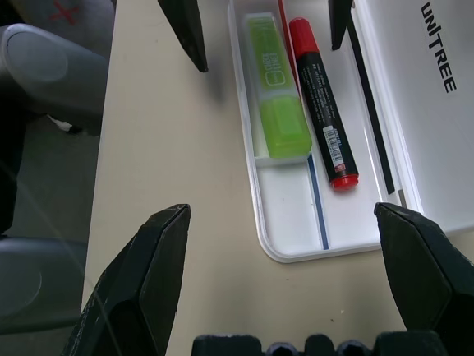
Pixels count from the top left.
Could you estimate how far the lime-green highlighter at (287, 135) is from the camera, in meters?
0.18 m.
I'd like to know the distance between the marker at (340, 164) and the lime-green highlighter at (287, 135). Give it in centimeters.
4 cm.
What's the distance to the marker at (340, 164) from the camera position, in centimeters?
20 cm.
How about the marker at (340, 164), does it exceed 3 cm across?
No.
